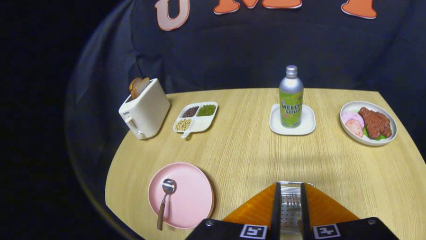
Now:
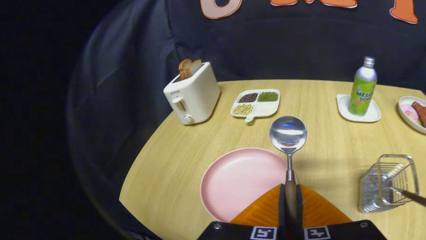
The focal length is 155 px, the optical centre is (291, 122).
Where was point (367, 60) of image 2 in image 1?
[289, 69]
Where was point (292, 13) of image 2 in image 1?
[236, 20]
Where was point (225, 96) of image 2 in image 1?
[173, 110]
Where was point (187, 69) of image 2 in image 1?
[136, 88]
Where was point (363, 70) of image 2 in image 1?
[286, 81]
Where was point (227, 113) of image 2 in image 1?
[171, 128]
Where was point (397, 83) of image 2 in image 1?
[352, 85]
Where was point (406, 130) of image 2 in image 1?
[345, 142]
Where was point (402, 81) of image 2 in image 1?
[358, 83]
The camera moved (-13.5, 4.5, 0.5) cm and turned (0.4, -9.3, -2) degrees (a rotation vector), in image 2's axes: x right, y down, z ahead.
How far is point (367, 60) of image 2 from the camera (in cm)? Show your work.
Same point in image 1: (289, 69)
Lens distortion: too large to triangulate
Estimated depth ≈ 32.1 cm
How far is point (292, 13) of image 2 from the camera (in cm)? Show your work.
Same point in image 1: (236, 20)
Lens distortion: too large to triangulate
Estimated depth ≈ 47.9 cm
